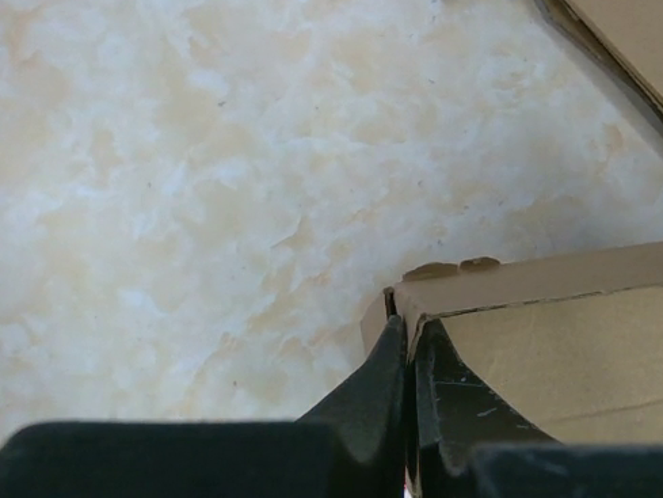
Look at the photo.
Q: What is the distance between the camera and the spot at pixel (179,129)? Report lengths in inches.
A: 14.2 inches.
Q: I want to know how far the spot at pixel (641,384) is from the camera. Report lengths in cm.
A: 15.9 centimeters.
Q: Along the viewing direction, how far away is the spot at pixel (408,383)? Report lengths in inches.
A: 4.0 inches.
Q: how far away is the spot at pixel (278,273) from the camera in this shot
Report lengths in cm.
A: 34.7 centimeters.
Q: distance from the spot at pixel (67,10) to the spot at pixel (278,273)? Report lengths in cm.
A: 20.3 centimeters.
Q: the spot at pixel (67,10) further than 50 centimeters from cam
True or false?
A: False.
